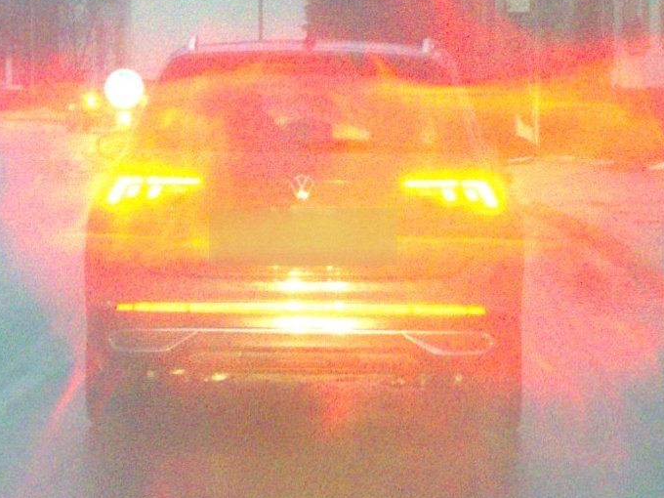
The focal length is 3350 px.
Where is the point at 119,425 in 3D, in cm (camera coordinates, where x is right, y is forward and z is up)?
(-82, 1290, -67)

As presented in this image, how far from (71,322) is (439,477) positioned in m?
1.53

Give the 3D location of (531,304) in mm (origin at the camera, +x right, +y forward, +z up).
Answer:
(769, 12905, -212)

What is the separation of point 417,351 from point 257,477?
2.54 ft

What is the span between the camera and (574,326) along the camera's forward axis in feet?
42.2

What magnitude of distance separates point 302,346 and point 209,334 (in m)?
0.36

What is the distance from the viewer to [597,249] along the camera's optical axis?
42.3ft

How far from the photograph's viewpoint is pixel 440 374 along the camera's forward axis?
42.1ft

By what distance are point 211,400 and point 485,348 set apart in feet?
3.52

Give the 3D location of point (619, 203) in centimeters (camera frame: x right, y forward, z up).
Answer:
(112, 1301, 17)

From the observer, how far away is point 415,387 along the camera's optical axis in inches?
506

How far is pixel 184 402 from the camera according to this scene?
506 inches

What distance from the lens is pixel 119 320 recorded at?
12.8 meters

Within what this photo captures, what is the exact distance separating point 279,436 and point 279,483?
7.3 inches

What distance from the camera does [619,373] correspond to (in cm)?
1281

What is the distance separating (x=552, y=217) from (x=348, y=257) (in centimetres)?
81

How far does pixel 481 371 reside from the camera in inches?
505

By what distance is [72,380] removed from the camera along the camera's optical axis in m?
12.9
